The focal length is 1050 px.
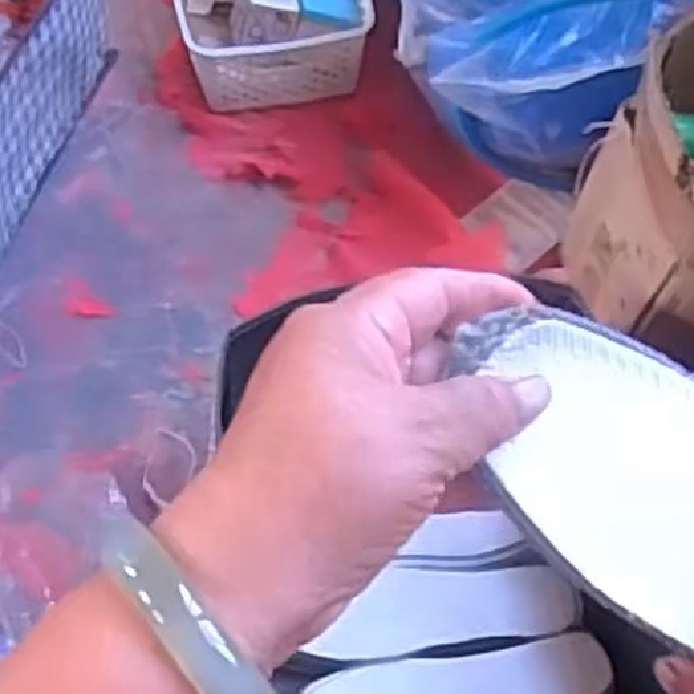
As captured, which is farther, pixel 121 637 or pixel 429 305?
pixel 429 305

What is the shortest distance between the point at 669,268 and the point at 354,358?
0.57 metres

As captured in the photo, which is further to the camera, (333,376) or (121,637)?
(333,376)

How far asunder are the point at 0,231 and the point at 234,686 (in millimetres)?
789

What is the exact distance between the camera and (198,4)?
1142 millimetres

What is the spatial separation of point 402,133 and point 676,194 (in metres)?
0.43

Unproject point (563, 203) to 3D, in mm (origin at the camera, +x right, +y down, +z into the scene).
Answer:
(219, -145, 1077)

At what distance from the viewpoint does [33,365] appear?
0.94 meters

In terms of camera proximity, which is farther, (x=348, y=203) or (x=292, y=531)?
(x=348, y=203)

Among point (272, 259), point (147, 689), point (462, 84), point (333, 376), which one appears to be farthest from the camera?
point (272, 259)

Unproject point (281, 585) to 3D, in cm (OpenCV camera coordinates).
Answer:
(-1.5, 5.6, 24.4)

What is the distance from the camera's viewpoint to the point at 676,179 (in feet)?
2.47

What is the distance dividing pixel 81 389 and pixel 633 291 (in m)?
0.48

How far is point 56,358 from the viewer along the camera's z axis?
0.94 m

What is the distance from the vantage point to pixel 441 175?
1.16m

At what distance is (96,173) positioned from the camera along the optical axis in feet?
3.50

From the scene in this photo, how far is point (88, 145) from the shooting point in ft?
3.55

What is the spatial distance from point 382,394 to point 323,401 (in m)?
0.01

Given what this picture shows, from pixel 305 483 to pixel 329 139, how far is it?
878mm

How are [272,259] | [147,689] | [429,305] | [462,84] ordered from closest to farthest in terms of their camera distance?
[147,689] → [429,305] → [462,84] → [272,259]

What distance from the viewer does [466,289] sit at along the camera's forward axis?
31.3 centimetres

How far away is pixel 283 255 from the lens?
1.04 meters

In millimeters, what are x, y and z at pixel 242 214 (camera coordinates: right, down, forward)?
(-105, -132, 1053)
